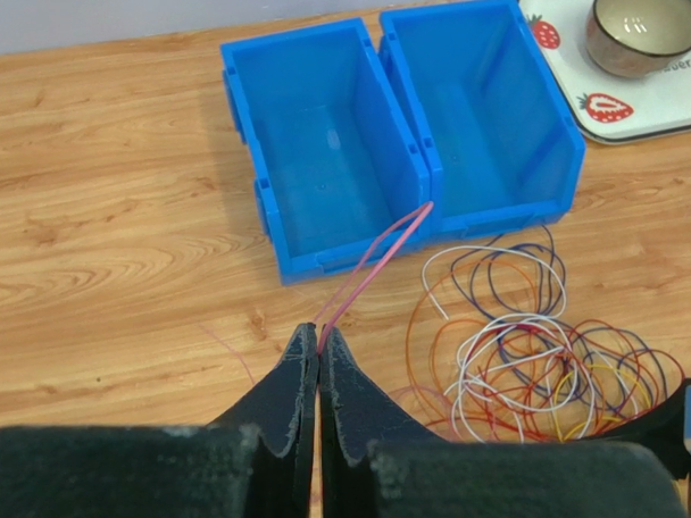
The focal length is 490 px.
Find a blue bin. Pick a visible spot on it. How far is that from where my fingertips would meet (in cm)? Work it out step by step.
Where the fingertips would meet: at (319, 337), depth ≈ 14.9 cm
Blue bin: at (319, 119), depth ≈ 59.2 cm
Ahead = object depth - fingertip depth = 59.2 - 14.9 = 44.3 cm
Right of the fingertips ≈ -0.2 cm
Down from the fingertips ≈ -20.8 cm
Straight-line distance = √(ahead² + right² + down²) = √(44.3² + (-0.2)² + (-20.8)²) = 48.9 cm
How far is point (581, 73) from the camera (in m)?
0.630
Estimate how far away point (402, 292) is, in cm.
51.9
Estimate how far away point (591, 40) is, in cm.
59.6
